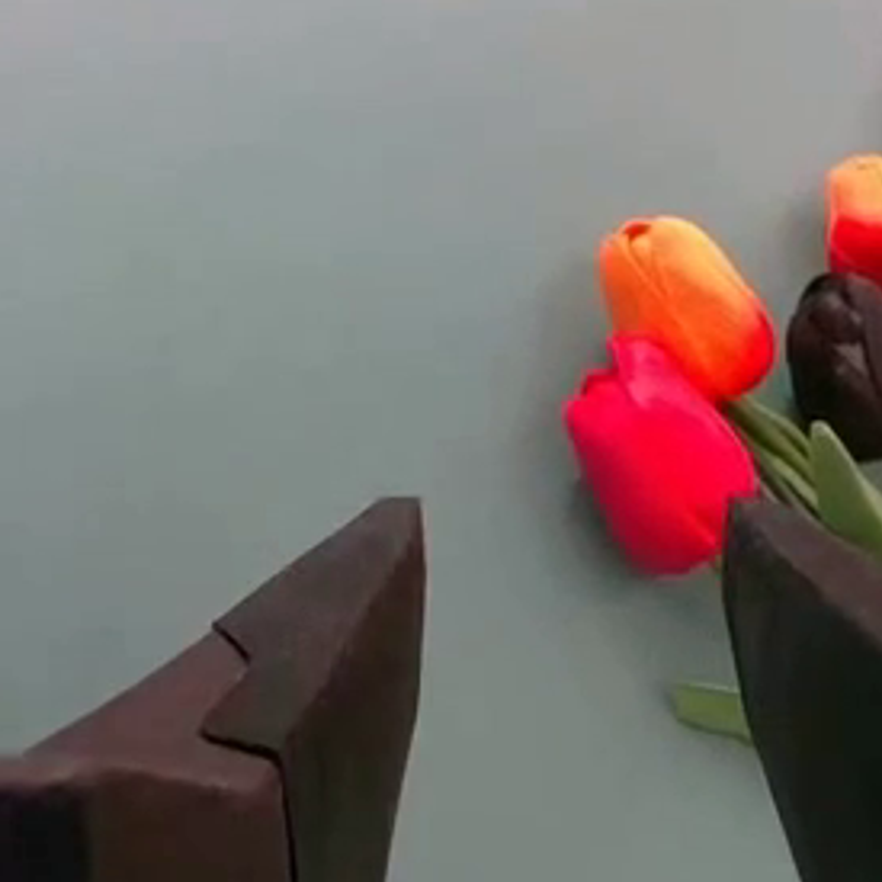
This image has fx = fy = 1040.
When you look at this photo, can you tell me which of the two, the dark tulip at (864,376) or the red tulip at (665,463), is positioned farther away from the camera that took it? dark tulip
